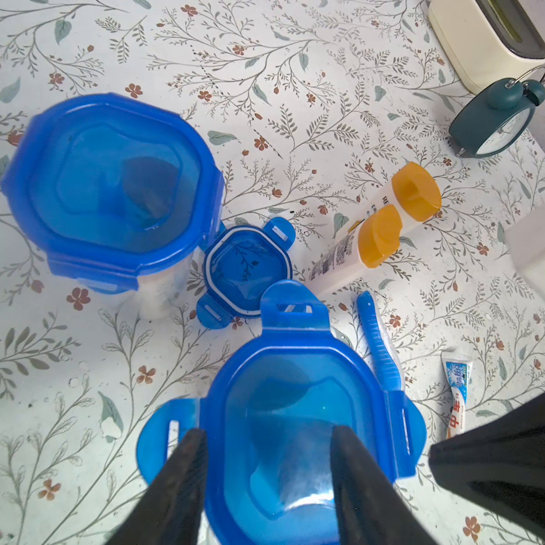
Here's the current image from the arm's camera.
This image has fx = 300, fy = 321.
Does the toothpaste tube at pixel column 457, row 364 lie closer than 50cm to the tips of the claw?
yes
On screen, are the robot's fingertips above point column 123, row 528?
yes
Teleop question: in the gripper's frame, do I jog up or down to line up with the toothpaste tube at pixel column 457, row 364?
down
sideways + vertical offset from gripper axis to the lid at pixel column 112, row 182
left 7.6cm / up 5.8cm
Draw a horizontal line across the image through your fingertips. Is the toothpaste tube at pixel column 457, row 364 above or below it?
above
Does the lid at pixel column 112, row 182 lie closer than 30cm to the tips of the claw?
yes
